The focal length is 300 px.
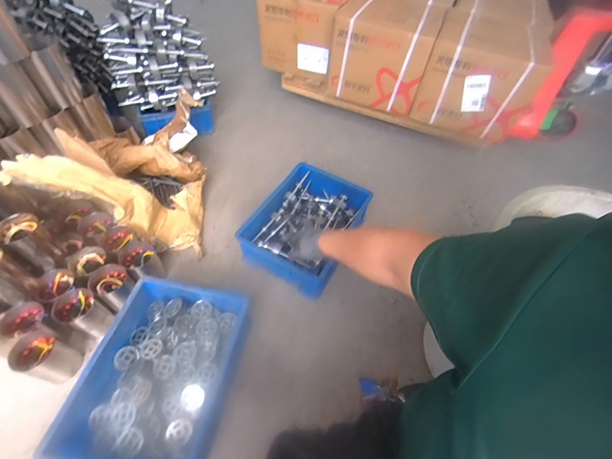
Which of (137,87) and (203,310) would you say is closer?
(203,310)

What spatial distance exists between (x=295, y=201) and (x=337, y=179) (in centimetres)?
16.2

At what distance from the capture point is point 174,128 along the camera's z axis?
1.091 meters

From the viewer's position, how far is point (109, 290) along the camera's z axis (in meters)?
0.788

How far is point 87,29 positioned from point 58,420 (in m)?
1.214

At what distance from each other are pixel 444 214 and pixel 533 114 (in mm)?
492

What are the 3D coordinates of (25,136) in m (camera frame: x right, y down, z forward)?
(-0.801, -0.265, 0.868)

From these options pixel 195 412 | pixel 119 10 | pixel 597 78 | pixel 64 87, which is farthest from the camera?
pixel 597 78

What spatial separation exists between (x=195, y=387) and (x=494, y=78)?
124.7 cm

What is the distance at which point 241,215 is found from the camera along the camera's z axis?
1100 mm

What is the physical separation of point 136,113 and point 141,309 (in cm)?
81.9

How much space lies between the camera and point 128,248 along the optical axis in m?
0.866

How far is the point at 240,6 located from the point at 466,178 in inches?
66.60

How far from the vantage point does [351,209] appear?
41.96 inches

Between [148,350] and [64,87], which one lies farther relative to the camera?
[64,87]

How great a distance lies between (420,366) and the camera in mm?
782

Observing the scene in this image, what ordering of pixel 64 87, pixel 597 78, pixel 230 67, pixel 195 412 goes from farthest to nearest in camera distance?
pixel 230 67, pixel 597 78, pixel 64 87, pixel 195 412

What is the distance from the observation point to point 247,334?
2.599 feet

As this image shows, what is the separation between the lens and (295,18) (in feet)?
3.796

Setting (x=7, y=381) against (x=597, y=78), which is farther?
(x=597, y=78)

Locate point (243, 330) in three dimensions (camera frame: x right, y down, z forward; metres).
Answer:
(-0.164, 0.263, 0.793)

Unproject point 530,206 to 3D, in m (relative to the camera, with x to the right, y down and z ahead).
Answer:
(0.426, -0.043, 0.577)

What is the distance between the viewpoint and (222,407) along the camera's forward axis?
71.6 centimetres
